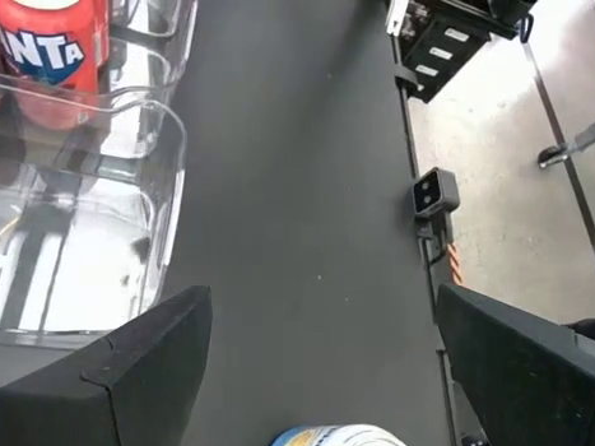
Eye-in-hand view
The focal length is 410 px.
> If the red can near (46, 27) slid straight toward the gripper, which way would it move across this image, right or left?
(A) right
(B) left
A
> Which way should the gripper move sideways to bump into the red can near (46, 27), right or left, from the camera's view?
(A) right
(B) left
B
